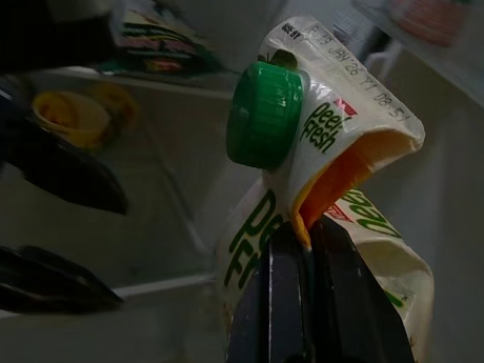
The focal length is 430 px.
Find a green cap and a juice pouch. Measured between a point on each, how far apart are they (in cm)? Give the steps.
Green cap: at (269, 91), depth ≈ 10.1 cm
Juice pouch: at (314, 120), depth ≈ 9.6 cm
Offset in the image plane ≈ 1.2 cm
Depth offset = 10.1 − 9.6 = 0.5 cm
Distance = √(offset in the image plane² + depth offset²) = √(1.2² + 0.5²) = 1.3 cm
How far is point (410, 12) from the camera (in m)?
0.208
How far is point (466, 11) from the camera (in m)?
0.204
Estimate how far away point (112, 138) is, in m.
0.569
